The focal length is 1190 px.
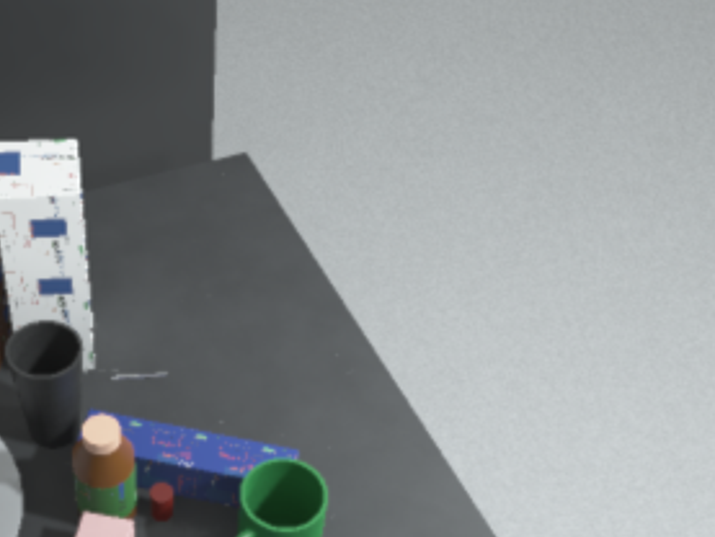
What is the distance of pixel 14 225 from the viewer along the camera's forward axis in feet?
3.196

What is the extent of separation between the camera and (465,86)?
8.308 ft

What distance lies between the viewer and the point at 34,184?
0.965m

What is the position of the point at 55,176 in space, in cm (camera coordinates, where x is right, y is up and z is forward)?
(-24.8, 7.5, 97.4)

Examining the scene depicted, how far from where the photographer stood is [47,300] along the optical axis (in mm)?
1044

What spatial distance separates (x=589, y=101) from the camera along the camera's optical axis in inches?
100.03

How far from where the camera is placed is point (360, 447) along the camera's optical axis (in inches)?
43.14

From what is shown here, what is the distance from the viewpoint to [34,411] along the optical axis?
1009mm

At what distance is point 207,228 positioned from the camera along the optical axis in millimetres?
1274

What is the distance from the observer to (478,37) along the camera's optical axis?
104.71 inches
